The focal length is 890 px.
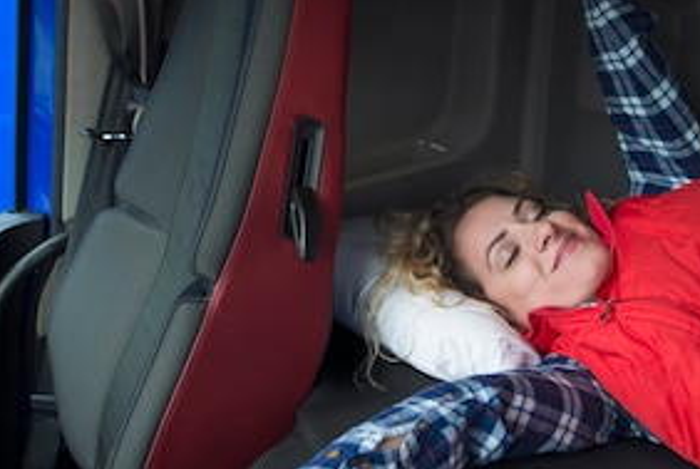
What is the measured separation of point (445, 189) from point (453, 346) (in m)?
0.88

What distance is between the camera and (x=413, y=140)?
2.32 meters

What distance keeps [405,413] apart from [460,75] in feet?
4.45

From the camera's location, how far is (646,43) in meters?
1.75

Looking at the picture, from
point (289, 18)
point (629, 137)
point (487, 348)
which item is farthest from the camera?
point (629, 137)

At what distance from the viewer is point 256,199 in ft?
4.17

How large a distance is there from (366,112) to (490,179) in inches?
14.8

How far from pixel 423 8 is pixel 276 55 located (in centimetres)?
106

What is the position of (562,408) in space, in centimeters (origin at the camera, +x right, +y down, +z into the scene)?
(31, 26, 128)

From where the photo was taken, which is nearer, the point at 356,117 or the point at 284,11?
the point at 284,11

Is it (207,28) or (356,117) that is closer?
(207,28)

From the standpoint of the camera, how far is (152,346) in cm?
134

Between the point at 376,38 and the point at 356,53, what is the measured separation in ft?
0.22

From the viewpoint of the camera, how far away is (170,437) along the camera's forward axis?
4.34 ft

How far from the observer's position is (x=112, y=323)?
1514 millimetres

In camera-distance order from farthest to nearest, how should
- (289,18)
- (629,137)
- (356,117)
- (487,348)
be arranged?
(356,117)
(629,137)
(487,348)
(289,18)

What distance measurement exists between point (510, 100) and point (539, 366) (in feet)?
3.60

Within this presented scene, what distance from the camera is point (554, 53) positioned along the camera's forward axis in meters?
2.31

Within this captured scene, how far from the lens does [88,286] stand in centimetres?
166

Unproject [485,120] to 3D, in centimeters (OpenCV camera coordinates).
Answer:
(36, -30, 234)

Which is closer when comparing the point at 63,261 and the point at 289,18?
the point at 289,18

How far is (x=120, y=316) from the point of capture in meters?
1.50

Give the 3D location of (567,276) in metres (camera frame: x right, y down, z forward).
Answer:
(0.38, 0.07, 1.52)
